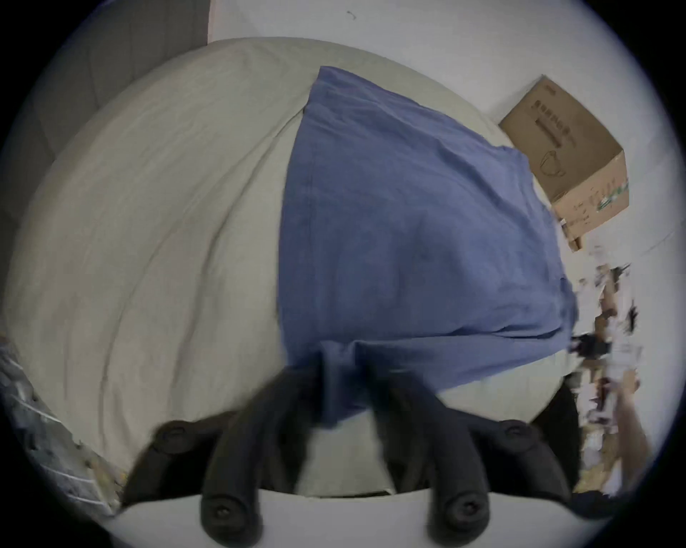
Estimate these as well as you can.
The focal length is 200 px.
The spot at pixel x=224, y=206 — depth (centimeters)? Approximately 11.4 cm.
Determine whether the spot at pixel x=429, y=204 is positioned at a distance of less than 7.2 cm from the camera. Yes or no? no
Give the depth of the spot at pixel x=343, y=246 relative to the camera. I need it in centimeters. 12.7 cm from the camera.
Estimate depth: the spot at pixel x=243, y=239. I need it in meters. About 0.111 m from the camera.
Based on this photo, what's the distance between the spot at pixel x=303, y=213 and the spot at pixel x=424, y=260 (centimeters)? That's roughly 9.1 cm.
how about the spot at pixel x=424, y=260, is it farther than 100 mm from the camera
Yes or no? yes
